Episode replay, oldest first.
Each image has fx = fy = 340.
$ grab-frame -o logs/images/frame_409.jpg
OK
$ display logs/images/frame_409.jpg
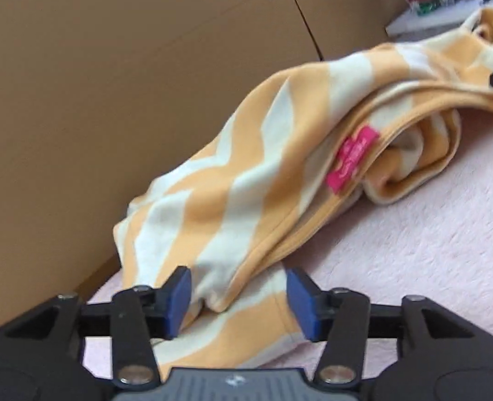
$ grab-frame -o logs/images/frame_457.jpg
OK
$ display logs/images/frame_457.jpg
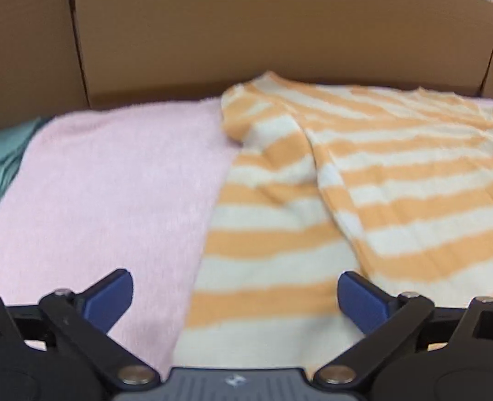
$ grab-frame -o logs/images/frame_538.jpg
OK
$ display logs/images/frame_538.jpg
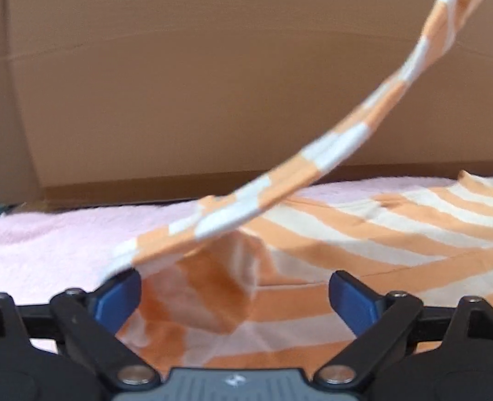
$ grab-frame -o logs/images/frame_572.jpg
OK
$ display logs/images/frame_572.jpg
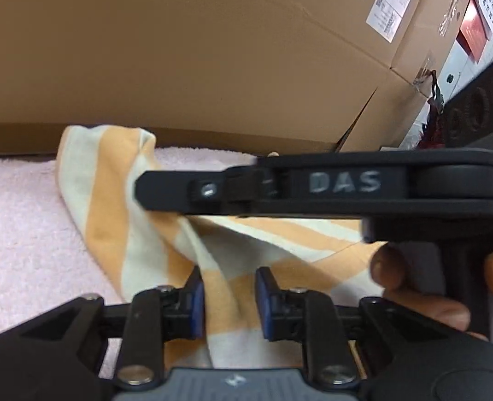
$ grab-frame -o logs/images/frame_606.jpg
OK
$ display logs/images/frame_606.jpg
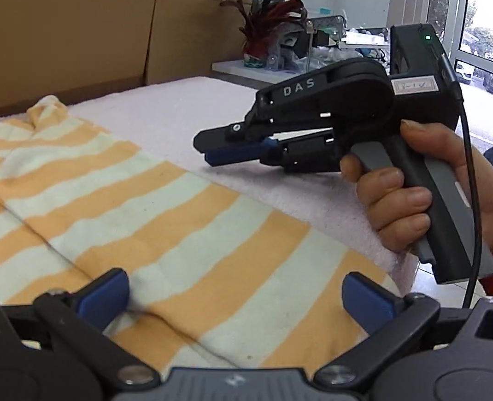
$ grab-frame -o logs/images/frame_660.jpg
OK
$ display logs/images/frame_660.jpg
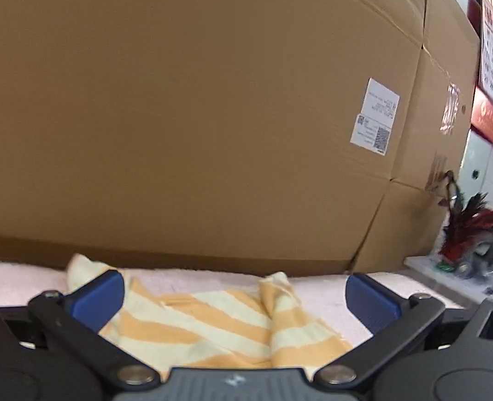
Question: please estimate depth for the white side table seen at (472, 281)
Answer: 0.535 m.

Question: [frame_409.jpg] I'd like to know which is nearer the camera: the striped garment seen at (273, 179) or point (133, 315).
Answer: Point (133, 315).

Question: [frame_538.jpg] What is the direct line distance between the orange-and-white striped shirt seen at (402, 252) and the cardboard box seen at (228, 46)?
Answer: 0.223 m.

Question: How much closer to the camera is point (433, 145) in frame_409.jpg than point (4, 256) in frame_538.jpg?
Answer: 0.071 m.

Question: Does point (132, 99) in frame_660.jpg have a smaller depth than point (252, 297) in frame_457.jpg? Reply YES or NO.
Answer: NO.

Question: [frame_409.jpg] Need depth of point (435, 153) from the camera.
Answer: 0.175 m.

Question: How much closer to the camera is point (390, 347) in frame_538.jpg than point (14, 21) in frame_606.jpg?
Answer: 0.230 m.

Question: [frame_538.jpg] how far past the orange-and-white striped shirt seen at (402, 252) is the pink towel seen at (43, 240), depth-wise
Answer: 0.035 m.

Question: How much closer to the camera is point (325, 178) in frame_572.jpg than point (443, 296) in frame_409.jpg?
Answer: 0.027 m.

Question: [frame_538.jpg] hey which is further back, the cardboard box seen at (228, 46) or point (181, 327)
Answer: The cardboard box seen at (228, 46).

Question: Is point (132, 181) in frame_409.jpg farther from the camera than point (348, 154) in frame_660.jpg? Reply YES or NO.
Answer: NO.

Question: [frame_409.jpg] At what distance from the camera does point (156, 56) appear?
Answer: 0.303 m.

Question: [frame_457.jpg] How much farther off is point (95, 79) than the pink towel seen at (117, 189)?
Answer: 0.137 m.

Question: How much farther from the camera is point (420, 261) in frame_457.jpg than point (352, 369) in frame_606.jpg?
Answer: 0.123 m.

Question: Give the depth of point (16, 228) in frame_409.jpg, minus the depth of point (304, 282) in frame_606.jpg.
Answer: 0.116 m.

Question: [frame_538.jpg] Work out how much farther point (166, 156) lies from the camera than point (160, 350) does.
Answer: 0.162 m.

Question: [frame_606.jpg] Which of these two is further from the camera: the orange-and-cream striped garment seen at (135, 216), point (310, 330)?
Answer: The orange-and-cream striped garment seen at (135, 216).

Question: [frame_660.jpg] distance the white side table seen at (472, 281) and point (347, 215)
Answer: 0.326 m.

